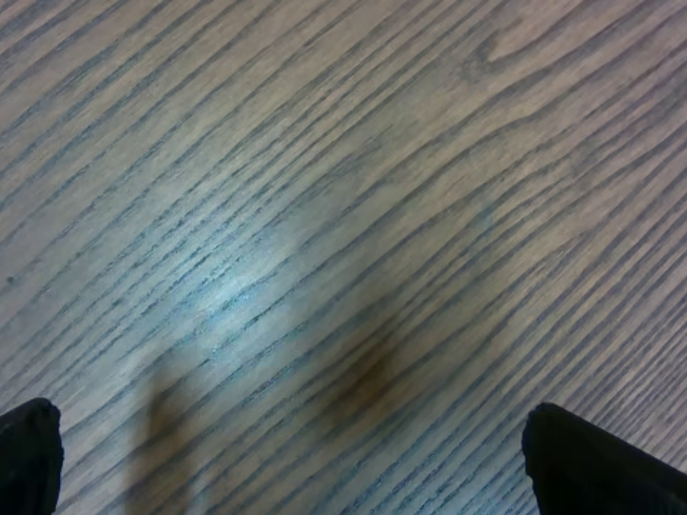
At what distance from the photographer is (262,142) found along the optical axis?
6.19 inches

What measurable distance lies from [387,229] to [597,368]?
0.081 m

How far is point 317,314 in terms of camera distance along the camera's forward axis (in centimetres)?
15.1

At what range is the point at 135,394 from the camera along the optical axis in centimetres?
14.2

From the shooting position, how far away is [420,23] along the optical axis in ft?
0.553

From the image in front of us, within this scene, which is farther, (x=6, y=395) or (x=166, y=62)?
(x=166, y=62)

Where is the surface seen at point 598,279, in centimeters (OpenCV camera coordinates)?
(8.4, 0.7, 16.1)

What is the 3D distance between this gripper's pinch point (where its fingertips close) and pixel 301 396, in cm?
5.3

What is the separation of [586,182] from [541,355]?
0.201ft

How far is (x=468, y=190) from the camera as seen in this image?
0.529 feet

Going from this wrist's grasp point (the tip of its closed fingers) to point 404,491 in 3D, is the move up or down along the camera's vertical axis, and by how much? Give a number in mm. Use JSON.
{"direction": "down", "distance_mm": 38}

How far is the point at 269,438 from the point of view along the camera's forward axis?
0.144 metres

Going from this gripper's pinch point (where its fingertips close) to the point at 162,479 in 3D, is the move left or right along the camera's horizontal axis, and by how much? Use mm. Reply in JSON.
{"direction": "left", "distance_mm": 48}

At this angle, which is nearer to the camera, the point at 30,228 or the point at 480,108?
the point at 30,228

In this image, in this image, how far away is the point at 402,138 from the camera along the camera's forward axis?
0.531 feet

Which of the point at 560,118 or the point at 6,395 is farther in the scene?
the point at 560,118

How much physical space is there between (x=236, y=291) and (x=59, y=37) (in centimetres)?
11.2

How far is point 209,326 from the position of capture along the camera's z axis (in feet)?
0.483

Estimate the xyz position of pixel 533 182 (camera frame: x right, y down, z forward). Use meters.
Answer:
(0.064, -0.026, 0.164)

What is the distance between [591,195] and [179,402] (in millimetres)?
153

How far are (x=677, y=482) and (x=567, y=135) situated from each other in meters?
0.129

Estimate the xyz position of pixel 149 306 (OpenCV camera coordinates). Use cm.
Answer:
(-6.3, 1.6, 14.6)

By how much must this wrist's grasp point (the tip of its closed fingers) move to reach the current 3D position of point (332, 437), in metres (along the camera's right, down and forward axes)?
(0.005, 0.022, 0.052)

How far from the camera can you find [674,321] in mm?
161

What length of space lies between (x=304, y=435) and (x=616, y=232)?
0.406 ft
